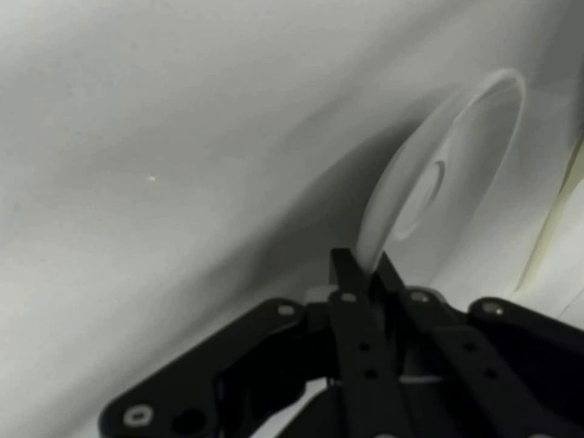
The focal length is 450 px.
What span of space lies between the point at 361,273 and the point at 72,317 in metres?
0.09

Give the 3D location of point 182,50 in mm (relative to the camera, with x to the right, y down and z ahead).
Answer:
(-31, -47, 124)

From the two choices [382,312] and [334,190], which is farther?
[334,190]

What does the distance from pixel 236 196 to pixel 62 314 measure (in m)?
0.07

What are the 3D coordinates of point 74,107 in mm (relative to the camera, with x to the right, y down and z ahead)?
(-56, -29, 114)

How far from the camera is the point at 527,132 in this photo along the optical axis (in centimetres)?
27.0

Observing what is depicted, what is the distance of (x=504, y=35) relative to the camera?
212mm

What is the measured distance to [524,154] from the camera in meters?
0.28

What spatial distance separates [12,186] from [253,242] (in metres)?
0.08

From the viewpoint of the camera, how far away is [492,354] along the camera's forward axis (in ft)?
0.31

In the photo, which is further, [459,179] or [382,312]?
[459,179]

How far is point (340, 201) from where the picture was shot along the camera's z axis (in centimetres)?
19.3

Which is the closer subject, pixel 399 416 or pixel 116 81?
pixel 399 416

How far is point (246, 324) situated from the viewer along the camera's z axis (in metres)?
0.11

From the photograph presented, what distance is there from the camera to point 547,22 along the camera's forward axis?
0.23 metres

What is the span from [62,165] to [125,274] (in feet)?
0.14

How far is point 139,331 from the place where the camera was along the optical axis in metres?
0.16

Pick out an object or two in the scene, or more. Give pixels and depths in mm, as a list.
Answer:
- plate (395,183): 161 mm
